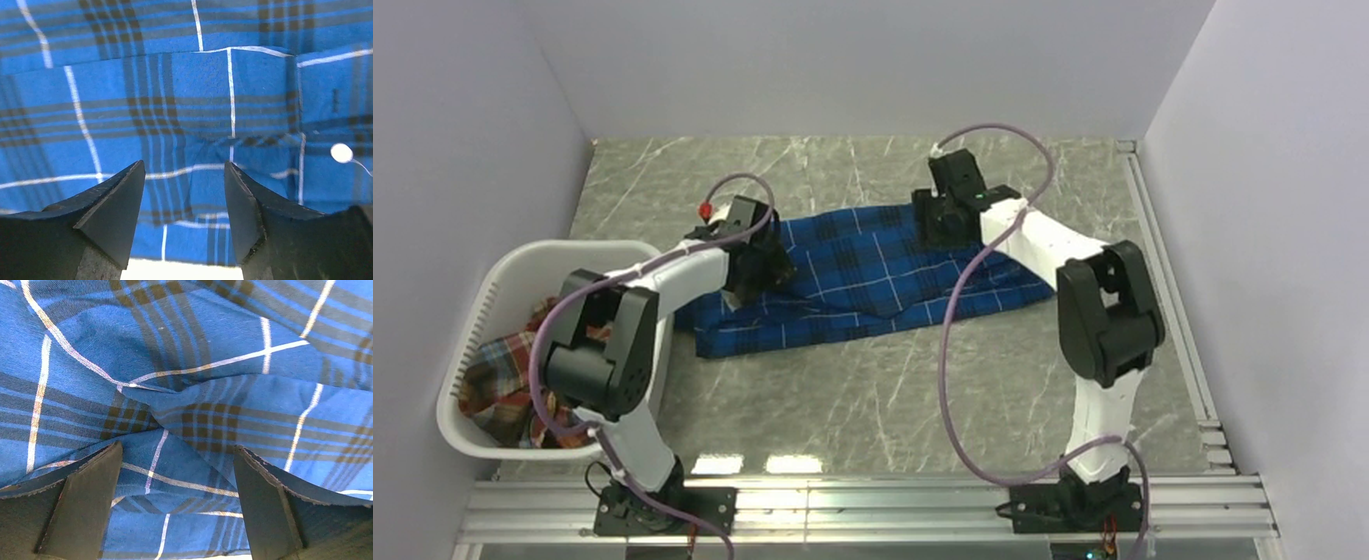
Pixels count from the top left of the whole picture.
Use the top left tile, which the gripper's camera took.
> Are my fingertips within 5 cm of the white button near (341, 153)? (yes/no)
no
